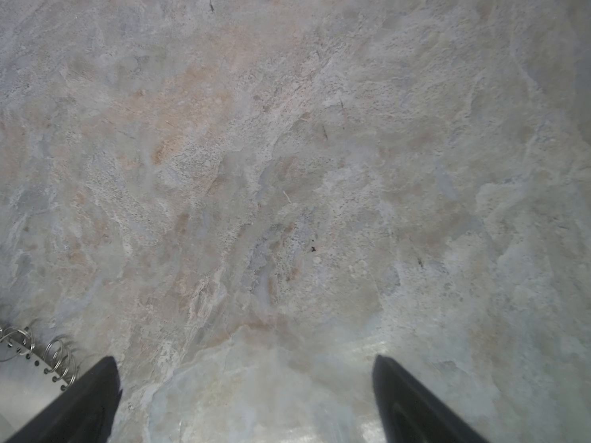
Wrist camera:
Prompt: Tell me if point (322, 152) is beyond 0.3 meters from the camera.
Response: Nope.

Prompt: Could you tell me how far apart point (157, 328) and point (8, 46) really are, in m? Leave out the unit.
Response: 0.322

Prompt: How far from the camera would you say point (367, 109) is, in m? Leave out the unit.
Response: 0.243

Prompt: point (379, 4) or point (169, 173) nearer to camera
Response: point (169, 173)

